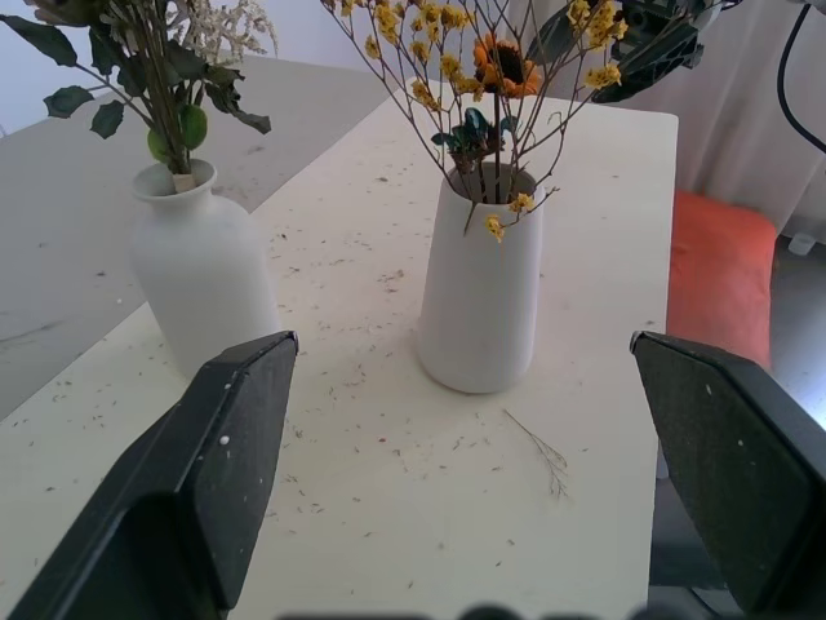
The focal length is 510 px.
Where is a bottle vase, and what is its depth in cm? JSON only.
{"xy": [201, 278], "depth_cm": 28.7}
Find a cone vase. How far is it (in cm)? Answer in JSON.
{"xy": [480, 296], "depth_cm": 29.1}
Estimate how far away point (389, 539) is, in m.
0.273
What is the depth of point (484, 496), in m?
0.291
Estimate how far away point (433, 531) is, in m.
0.276
